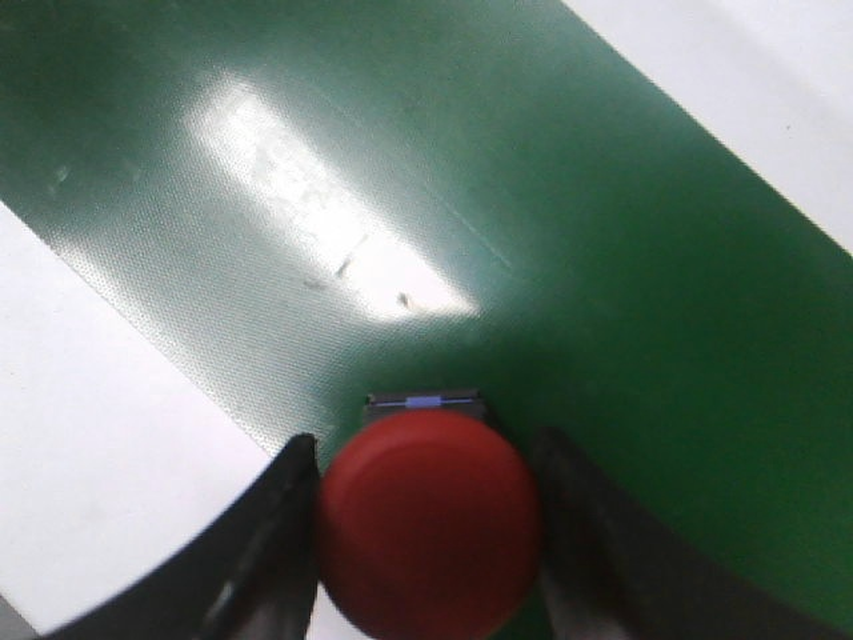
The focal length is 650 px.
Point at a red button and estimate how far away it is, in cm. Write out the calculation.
Location: (431, 526)
Endpoints: (317, 524), (540, 524)
Size in pixels = 540 - 317 = 223 px
Real size ≈ 3.4 cm
Depth = focal length · real size / size in pixels = 650 · 3.4 / 223 = 9.9 cm
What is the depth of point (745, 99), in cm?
25.4
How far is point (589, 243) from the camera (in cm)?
18.1
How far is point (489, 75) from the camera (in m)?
0.187
